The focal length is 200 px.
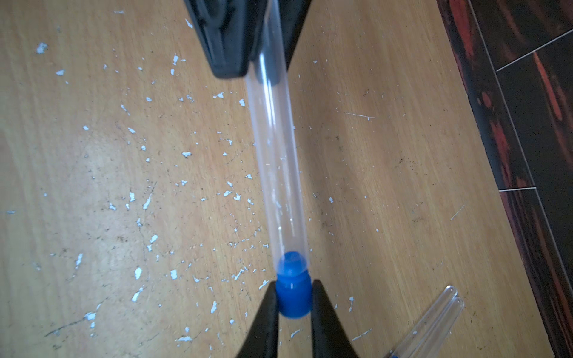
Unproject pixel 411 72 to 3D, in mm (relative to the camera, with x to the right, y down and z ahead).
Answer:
(225, -181, 373)

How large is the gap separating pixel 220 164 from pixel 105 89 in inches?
5.10

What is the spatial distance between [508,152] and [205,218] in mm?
573

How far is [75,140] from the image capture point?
0.185m

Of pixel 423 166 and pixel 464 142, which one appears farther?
pixel 464 142

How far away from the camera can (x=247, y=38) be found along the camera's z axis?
60mm

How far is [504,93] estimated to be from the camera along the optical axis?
39.6 centimetres

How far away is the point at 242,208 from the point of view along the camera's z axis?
0.225m

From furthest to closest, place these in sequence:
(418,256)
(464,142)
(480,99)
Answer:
1. (480,99)
2. (464,142)
3. (418,256)

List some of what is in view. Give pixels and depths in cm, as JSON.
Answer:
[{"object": "blue stopper", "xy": [293, 298], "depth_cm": 8.2}]

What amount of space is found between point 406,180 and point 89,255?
0.392m

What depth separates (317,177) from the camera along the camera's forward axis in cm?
26.4

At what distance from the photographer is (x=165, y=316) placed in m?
0.185

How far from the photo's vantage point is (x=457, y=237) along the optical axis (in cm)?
33.8

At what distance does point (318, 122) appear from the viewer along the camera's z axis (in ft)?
0.921

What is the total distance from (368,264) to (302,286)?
0.219 metres

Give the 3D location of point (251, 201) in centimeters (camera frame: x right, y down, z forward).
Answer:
(-4.4, 2.6, 23.0)

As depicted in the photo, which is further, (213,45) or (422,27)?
(422,27)
